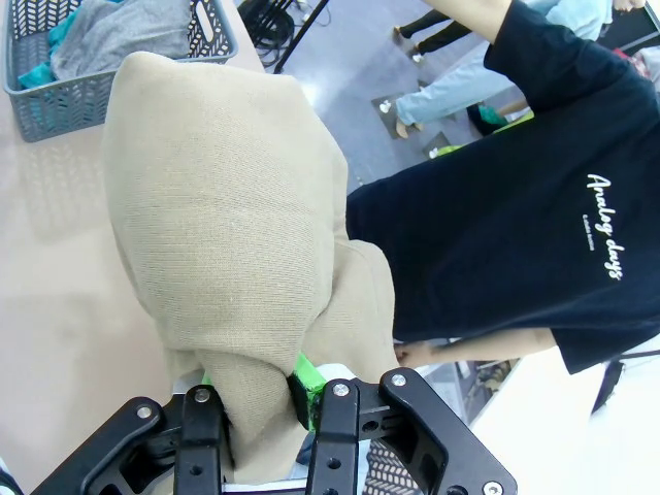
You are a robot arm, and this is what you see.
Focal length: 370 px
range to the spot at <89, 128> (inches):
16
camera-to-spot at <121, 27> distance (inches):
11
camera depth of the spot at <64, 392> (inches):
13
the spot at <581, 84> depth from viewpoint (inches):
15
